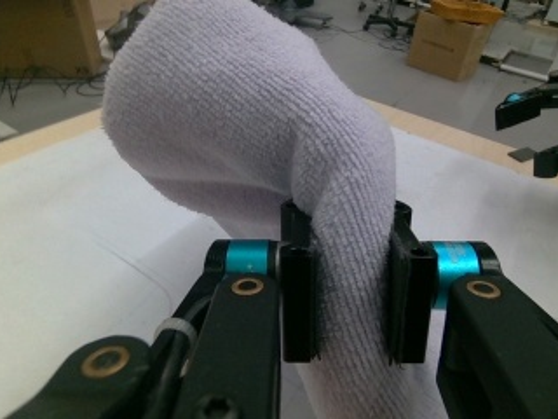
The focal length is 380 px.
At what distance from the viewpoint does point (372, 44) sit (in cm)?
303.7

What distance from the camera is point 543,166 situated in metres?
0.264

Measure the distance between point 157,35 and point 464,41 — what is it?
279.6 cm

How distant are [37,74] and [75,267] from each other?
2211 millimetres

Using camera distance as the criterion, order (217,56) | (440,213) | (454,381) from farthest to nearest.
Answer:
(440,213) → (217,56) → (454,381)

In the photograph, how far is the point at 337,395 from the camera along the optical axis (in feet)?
0.264

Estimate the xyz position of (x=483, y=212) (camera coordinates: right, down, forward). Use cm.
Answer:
(18.4, 0.2, 32.7)

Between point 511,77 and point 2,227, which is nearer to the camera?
point 2,227

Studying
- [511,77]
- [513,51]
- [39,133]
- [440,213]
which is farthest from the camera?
[513,51]

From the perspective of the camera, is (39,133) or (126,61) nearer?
(126,61)

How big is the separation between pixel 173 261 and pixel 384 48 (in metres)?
3.194

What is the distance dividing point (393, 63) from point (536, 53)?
5.282 feet

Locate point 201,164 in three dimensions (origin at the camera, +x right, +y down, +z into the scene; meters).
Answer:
(-0.021, -0.012, 0.105)

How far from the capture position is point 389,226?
86 millimetres

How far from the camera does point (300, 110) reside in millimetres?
86

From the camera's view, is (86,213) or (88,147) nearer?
(86,213)

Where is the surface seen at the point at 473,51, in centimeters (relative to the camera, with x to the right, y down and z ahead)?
(131.8, -107.2, 246.5)

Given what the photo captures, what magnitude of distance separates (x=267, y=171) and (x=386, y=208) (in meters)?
0.030

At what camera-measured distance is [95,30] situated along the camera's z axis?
2.111 metres

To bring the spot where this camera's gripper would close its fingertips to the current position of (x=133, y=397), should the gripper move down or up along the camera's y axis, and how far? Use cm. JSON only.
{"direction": "down", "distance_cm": 1.7}

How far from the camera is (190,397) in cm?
4.8

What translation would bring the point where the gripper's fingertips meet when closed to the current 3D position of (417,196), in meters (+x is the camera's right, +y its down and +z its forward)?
(0.110, -0.019, 0.227)

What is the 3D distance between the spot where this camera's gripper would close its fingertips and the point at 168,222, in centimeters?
20.6

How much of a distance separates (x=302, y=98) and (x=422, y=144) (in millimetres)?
374

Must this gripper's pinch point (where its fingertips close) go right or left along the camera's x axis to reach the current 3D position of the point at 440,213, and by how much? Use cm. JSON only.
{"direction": "right", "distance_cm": 12.3}

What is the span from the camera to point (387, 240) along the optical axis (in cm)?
8.4

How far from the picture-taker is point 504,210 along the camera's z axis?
0.333 meters
